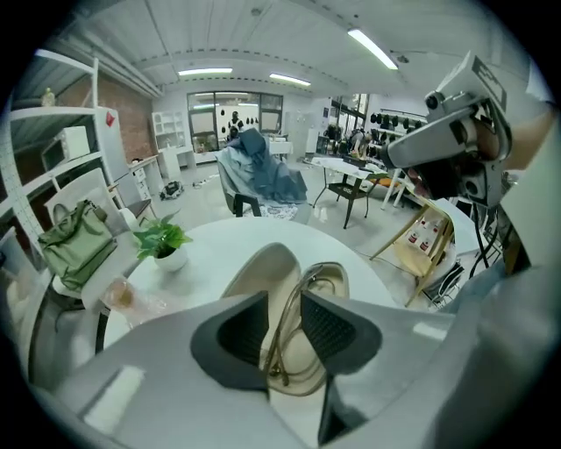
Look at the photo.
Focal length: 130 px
How far off is the surface at (305, 223) from whoever took this picture? No need to be exact.
It's 729 millimetres away.
How far off is the surface at (317, 252) from whoever took this picture? No need to be exact.
It's 257 millimetres away.
How far off is the surface at (294, 220) from whoever took this picture? No need to be exact.
It's 711 millimetres away.
